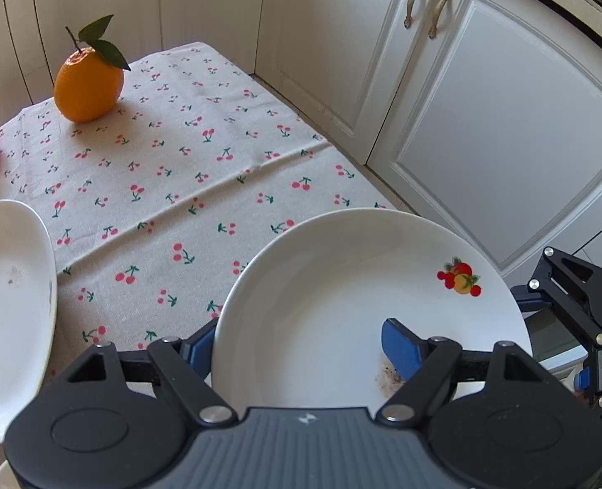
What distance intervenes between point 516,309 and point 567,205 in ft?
1.80

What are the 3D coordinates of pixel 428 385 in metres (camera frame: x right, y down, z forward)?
(0.034, 0.037, 0.071)

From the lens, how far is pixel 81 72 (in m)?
0.21

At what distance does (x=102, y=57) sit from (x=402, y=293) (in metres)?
0.34

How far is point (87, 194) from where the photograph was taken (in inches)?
8.48

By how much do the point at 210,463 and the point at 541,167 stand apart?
715 millimetres

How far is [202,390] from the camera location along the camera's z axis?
6.9 centimetres

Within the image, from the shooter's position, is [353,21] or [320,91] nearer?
[353,21]

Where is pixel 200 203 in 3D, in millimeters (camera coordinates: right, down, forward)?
(-77, -31, 227)

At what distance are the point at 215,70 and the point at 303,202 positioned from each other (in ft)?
0.79

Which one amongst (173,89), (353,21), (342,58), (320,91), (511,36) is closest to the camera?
(173,89)

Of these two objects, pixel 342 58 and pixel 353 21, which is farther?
pixel 342 58

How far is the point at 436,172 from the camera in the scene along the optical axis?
29.10 inches

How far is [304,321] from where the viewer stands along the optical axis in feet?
0.52

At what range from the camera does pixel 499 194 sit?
0.61 meters

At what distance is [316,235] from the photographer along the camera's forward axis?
0.16 m

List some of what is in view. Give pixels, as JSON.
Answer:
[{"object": "white bowl", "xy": [11, 303]}]

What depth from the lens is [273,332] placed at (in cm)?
15.1
